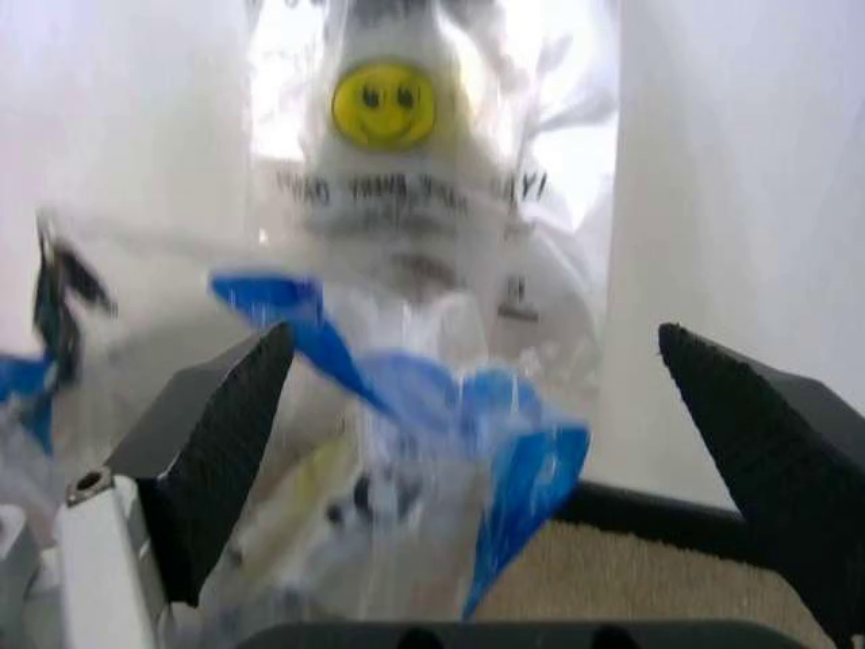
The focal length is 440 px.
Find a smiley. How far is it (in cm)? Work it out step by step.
Position in the image: (383, 108)
Opposite edges: (333, 106), (435, 106)
Size in pixels = 435 - 333 = 102 px
Actual size ≈ 9.3 cm
Distance from the camera = focal length * actual size / size in pixels = 440 * 9.3 / 102 = 40.1 cm
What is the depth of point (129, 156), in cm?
55.7
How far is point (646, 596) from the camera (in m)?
0.47
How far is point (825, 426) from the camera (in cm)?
7.5
